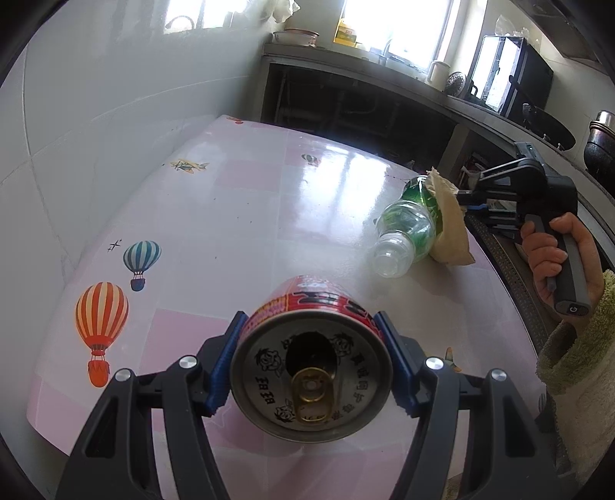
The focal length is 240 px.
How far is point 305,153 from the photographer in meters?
0.43

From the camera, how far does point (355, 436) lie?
0.12 metres

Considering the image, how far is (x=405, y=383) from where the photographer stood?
0.07 m

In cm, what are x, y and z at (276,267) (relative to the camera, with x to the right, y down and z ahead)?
(-2.7, 1.0, 21.3)

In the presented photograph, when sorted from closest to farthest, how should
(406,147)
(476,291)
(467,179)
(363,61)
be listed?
(476,291), (363,61), (467,179), (406,147)

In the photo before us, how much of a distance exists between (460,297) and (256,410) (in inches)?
10.11

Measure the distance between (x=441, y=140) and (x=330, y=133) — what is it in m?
0.67

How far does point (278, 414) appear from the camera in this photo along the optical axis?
8.1cm

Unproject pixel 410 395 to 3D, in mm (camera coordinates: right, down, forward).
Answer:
(37, 49, 65)

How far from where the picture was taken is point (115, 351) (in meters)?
0.12

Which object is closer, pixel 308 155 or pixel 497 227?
pixel 497 227

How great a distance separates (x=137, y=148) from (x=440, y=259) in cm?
45.9

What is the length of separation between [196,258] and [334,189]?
22.9cm

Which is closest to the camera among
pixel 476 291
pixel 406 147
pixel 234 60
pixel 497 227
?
pixel 497 227

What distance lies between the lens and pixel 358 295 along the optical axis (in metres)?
0.21

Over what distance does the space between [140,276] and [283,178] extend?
24.0 centimetres

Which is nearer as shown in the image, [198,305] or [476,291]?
[198,305]

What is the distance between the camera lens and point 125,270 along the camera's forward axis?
0.17 meters

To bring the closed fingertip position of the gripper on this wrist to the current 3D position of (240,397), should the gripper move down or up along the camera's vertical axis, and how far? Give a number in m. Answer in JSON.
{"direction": "down", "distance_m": 0.022}

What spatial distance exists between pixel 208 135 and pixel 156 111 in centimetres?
14.1

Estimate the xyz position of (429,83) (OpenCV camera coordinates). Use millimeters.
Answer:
(800, -1107, 1049)

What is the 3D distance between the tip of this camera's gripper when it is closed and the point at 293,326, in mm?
48

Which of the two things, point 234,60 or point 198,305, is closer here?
point 198,305

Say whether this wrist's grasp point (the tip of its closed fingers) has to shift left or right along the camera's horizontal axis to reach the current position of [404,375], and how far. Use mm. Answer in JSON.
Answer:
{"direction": "right", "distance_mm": 36}

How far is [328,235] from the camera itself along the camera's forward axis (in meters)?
0.26

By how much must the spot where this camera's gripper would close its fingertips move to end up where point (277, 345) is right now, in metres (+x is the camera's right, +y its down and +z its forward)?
(-0.010, -0.001, -0.048)

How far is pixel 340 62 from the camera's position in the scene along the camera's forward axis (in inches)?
30.40
